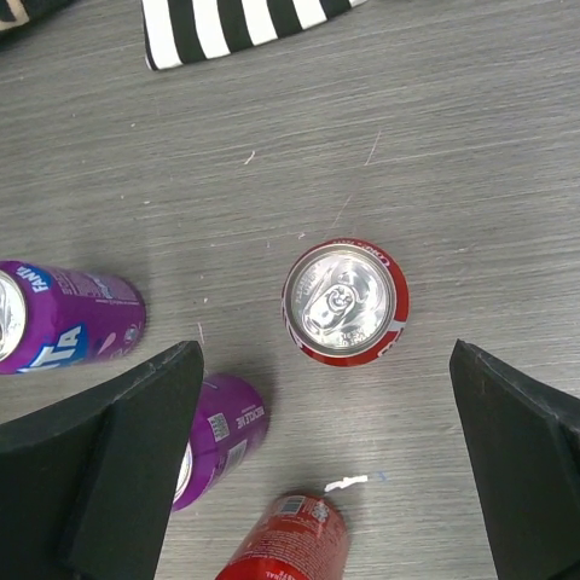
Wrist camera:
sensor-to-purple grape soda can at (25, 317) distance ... 250 millimetres.
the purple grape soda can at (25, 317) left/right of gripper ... Left.
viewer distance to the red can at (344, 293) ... 224 millimetres.
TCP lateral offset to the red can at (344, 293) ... 8 millimetres right.
